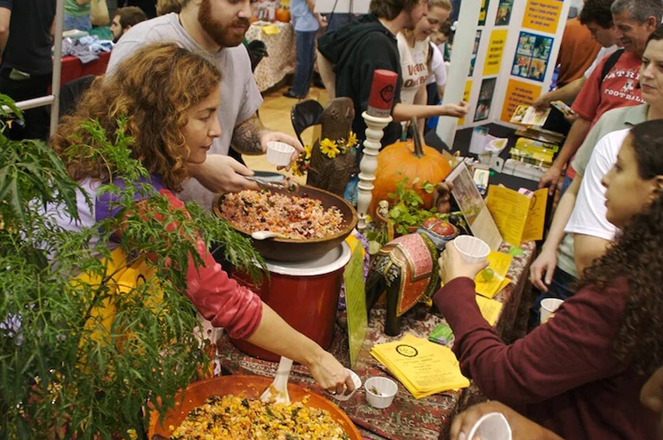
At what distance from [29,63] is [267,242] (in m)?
2.96

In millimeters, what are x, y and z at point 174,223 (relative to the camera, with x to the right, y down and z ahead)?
(-258, 5, 1094)

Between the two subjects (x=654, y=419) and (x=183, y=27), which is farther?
(x=183, y=27)

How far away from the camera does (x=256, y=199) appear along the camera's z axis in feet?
6.42

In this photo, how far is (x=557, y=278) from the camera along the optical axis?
2.43m

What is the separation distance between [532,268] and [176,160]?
145 cm

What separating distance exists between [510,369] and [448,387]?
1.65 feet

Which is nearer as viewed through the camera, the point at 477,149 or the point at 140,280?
the point at 140,280

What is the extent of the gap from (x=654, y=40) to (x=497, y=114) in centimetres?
313

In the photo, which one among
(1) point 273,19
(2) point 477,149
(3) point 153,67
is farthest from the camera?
(1) point 273,19

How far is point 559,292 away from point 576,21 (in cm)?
332

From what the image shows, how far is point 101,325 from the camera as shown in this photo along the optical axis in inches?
36.8

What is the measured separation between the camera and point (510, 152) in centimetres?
371

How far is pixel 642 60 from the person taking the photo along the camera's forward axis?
2.46 meters

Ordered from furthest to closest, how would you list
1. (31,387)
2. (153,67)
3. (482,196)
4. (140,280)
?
(482,196), (153,67), (140,280), (31,387)

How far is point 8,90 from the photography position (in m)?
3.87

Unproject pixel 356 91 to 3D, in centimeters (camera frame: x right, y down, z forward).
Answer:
(12, -62, 330)

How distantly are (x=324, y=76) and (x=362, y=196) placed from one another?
1.32 meters

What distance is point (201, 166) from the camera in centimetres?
190

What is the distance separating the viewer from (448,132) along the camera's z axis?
5211 millimetres

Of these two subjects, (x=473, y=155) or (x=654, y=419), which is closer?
(x=654, y=419)

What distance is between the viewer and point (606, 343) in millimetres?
1160

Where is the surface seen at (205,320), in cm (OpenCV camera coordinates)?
(-29, 23, 154)
